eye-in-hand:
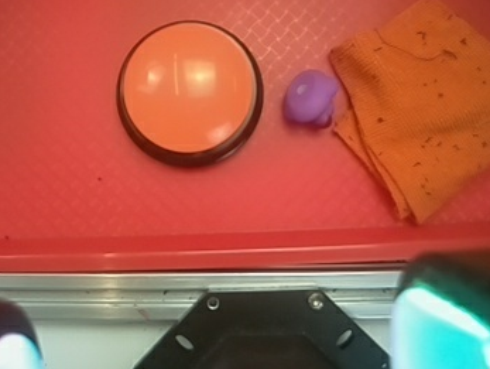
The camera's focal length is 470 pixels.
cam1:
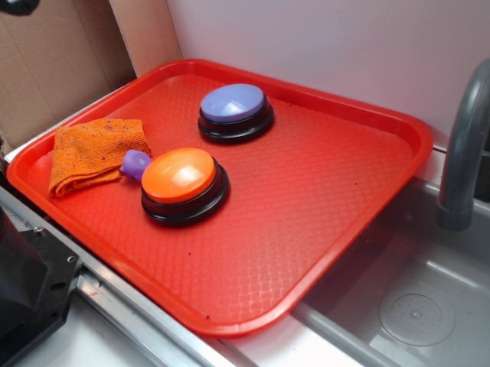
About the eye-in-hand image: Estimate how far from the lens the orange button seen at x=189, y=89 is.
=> The orange button seen at x=189, y=89 appears at a camera distance of 249 millimeters.
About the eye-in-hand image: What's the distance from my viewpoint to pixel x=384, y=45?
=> The estimated depth of pixel x=384, y=45 from the camera is 267 millimeters.
